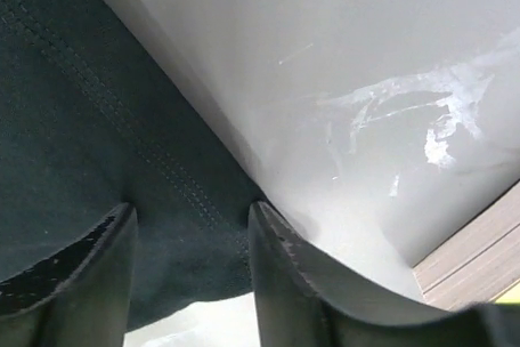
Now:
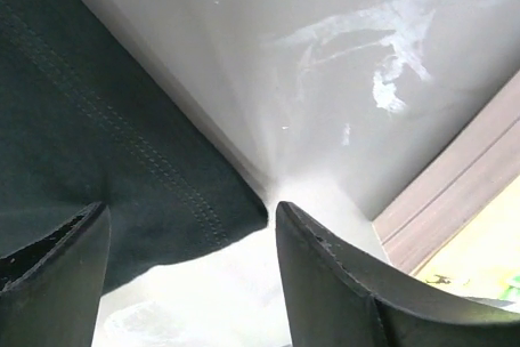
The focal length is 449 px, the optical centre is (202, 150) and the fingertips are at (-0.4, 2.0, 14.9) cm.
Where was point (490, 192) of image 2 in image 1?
out of view
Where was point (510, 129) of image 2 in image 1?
out of view
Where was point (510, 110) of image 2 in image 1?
out of view
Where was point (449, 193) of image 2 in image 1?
[497, 249]
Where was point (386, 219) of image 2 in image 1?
[427, 268]
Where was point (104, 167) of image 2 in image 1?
[155, 206]
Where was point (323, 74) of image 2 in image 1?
[376, 130]
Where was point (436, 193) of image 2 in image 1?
[483, 248]
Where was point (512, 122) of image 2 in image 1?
out of view
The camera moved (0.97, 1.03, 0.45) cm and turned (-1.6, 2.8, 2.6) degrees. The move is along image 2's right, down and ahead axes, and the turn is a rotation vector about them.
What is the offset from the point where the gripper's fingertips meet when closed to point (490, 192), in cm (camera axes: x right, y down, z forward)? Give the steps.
In image 1: out of view, so can't triangulate
Depth: about 13.5 cm
Right of the camera = (x - centre x) * depth / focal length = (490 - 202) * 13.5 / 449 = 8.7 cm
Down from the camera = (y - centre y) * depth / focal length = (192 - 150) * 13.5 / 449 = 1.3 cm
From the fingertips = (right, down, depth) - fingertips = (8.7, 1.3, 13.5) - (-0.4, 2.0, 14.9) = (9.1, -0.7, -1.4) cm
Between the fingers? no
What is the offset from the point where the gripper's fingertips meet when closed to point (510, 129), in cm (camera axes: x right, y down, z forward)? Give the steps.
In image 1: out of view, so can't triangulate
Depth: about 13.3 cm
Right of the camera: about 9.3 cm
Down from the camera: about -0.6 cm
From the fingertips = (right, down, depth) - fingertips = (9.3, -0.6, 13.3) - (-0.4, 2.0, 14.9) = (9.7, -2.6, -1.6) cm
Between the fingers? no
